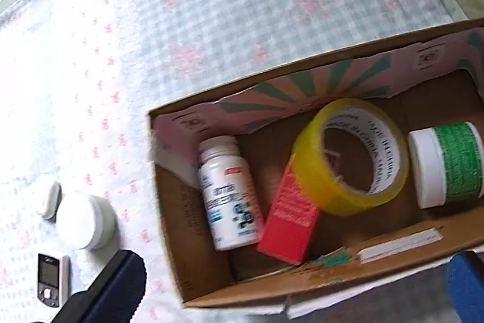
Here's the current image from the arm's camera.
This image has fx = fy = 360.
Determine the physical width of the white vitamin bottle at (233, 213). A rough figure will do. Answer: I'd say 5 cm.
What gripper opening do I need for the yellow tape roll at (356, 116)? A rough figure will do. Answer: Best guess: 10 cm.
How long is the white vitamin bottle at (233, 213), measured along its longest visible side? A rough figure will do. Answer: Probably 11 cm.
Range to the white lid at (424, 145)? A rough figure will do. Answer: Maybe 28 cm.
